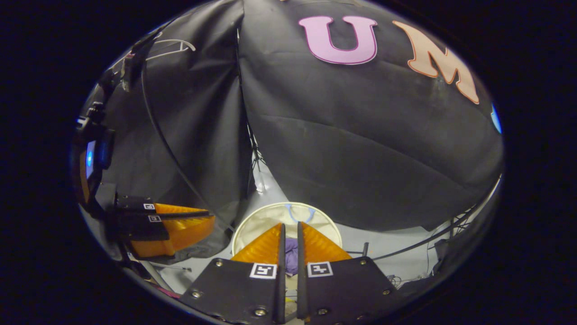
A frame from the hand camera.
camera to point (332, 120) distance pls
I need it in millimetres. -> 479 millimetres
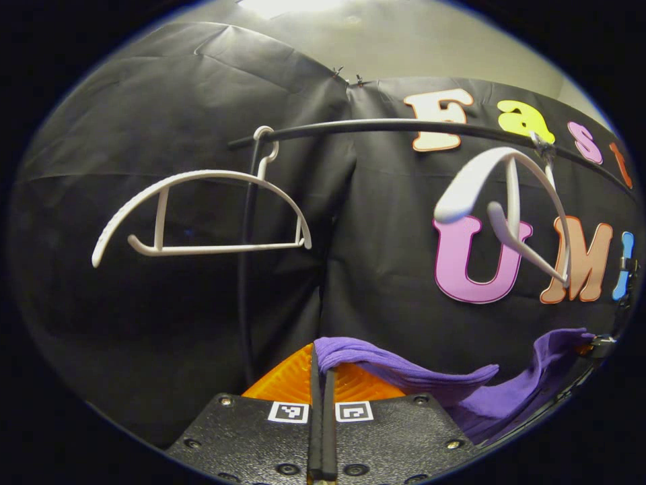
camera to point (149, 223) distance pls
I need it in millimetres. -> 261 millimetres
